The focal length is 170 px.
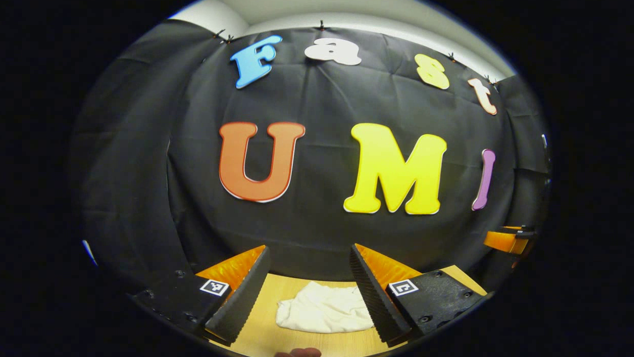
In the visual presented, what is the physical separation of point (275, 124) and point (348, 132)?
23.3cm

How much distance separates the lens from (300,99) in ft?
1.559

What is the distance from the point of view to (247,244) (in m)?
0.510

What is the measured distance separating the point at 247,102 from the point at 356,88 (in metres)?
0.380

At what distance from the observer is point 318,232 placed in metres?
0.506

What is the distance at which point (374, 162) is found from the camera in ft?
1.585

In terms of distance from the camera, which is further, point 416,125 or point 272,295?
point 416,125

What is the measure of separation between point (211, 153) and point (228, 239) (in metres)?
0.363

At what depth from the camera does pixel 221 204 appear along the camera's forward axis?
497 mm

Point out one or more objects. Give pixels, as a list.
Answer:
- light wooden table (275, 344)
- crumpled white cloth garment (323, 309)

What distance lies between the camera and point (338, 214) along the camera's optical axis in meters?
0.500

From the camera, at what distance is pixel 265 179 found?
0.498m

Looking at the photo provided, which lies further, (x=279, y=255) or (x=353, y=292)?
(x=279, y=255)

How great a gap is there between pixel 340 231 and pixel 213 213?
1.495 ft

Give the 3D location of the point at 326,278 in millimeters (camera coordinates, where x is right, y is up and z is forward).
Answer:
(39, -429, 513)

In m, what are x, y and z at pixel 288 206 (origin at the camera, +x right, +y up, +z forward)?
(-0.088, -0.098, 0.500)

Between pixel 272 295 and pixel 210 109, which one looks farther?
pixel 210 109

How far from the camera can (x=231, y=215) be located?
1.641ft
